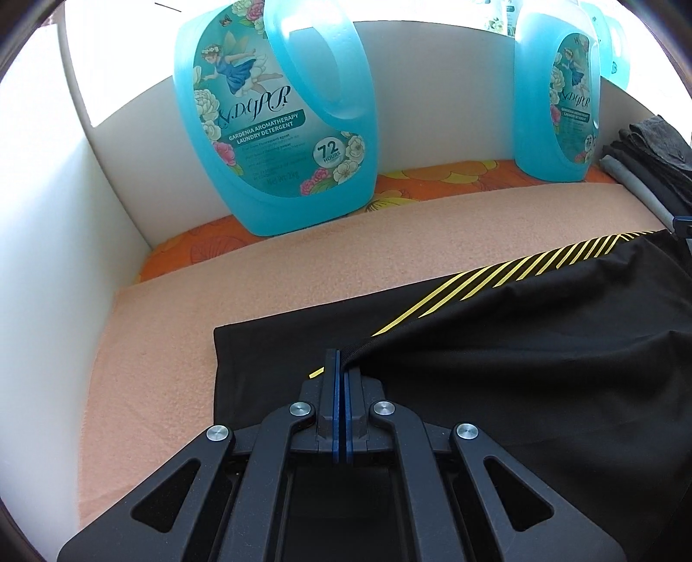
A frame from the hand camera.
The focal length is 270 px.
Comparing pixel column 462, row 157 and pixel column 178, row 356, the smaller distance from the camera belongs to pixel column 178, row 356.
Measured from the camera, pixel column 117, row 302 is 22.2 cm away.
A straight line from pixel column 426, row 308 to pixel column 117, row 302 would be 31.0 cm long.
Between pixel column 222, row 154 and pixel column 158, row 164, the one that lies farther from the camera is pixel column 158, row 164.
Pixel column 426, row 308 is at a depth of 14.8 cm.
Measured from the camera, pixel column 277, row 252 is 21.9 cm away.
